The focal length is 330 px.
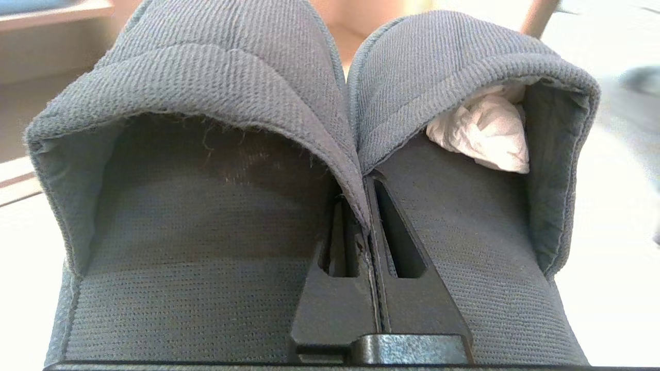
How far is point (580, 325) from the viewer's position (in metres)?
0.731

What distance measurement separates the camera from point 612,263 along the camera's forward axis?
2.818 ft

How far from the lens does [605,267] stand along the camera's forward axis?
2.788 ft

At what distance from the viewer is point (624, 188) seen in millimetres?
986

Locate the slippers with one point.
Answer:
(217, 155)

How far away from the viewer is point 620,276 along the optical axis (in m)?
0.833

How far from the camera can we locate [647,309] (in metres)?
0.771

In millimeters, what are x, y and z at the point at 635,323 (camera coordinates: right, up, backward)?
(694, -316, -740)

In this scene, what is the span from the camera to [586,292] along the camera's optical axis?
0.796 m

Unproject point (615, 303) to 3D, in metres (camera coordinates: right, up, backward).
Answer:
(0.683, -0.284, -0.779)

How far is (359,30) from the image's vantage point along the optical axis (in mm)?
1567
